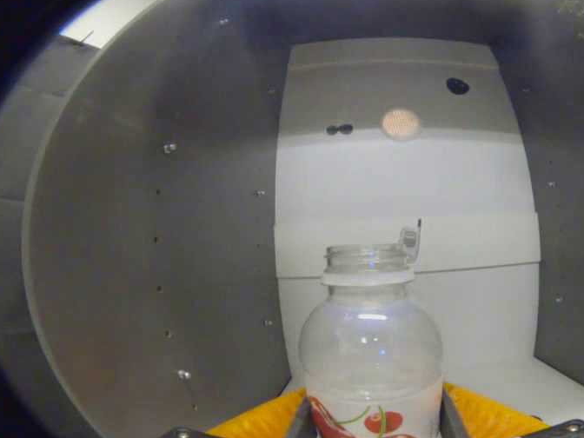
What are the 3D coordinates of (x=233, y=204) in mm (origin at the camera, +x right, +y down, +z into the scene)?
(-58, -16, 267)

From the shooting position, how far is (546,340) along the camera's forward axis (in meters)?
0.211

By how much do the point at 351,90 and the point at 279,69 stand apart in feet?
0.397

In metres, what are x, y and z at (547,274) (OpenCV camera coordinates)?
(0.317, 0.076, 0.233)

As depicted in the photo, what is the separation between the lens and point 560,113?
0.184 meters

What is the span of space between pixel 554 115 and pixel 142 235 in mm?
421

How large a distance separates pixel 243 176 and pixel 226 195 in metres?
0.047

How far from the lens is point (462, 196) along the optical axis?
31.6cm

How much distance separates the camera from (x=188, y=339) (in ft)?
0.566

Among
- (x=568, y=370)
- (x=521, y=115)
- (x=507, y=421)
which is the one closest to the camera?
(x=507, y=421)

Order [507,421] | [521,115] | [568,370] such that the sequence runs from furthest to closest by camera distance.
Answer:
1. [521,115]
2. [568,370]
3. [507,421]

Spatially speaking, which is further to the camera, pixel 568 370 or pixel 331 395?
pixel 568 370

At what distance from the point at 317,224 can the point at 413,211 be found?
0.416 ft

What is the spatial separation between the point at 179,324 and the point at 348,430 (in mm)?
134

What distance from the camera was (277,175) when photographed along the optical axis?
1.280 ft

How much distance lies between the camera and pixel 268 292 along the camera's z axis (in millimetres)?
335

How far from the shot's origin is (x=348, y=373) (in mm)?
83

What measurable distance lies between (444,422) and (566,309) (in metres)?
0.271

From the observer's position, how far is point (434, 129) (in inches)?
13.37

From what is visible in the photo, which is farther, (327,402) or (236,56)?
(236,56)

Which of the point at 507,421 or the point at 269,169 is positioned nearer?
the point at 507,421

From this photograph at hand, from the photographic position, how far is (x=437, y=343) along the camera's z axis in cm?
8.7

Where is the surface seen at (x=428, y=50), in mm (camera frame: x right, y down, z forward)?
(204, -347, 362)
